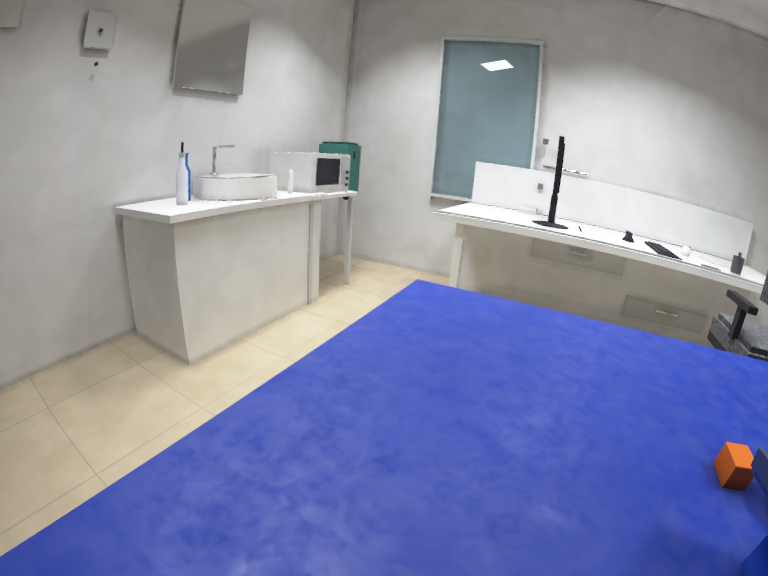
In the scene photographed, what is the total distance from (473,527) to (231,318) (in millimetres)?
2031

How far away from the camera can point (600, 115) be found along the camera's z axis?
8.741 ft

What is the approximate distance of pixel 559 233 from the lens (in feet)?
7.11

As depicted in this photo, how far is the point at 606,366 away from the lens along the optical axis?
61.7cm

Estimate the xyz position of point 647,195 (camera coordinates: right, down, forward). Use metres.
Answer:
(2.248, -0.789, 2.613)

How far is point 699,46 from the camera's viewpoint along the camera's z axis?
6.570 feet

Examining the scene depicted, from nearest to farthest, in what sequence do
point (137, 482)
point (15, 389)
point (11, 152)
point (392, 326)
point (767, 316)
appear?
point (137, 482) → point (392, 326) → point (11, 152) → point (15, 389) → point (767, 316)

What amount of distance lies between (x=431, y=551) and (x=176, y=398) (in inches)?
65.75

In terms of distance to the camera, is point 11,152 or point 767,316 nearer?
point 11,152

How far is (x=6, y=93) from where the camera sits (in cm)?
98.6

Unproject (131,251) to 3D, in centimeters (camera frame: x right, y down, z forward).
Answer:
(-146.7, -21.2, 185.0)

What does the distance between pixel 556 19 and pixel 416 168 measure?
2024 mm

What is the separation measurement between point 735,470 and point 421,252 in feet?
11.63

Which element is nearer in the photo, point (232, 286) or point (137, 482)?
point (137, 482)

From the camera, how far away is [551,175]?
2960 mm

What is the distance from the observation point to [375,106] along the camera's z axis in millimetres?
3553

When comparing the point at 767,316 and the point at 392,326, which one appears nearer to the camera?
the point at 392,326

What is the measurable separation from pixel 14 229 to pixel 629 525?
2.40 m

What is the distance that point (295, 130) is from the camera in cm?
311.7

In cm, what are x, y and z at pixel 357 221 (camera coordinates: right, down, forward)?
(-28.5, -71.4, 400.9)

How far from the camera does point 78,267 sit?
65.12 inches

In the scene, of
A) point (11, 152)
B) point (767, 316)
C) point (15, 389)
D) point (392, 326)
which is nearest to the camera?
point (392, 326)

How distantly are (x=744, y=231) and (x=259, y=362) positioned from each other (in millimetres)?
3979
